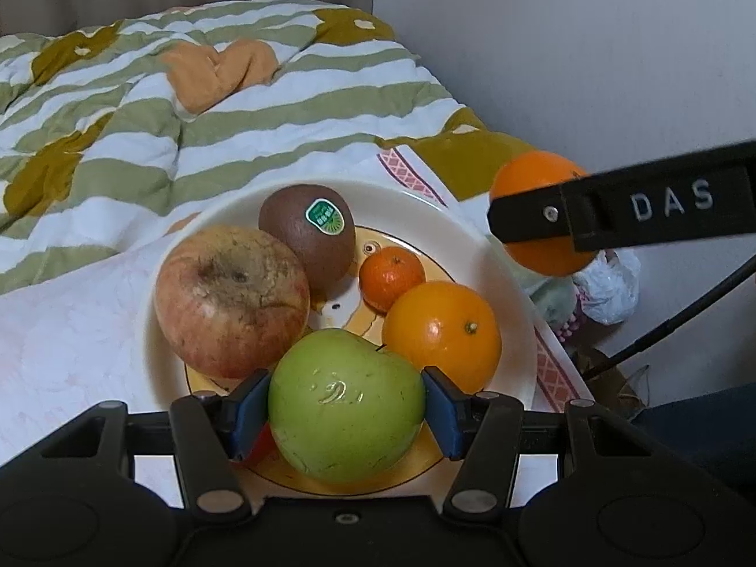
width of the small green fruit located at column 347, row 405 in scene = 0.048 metres
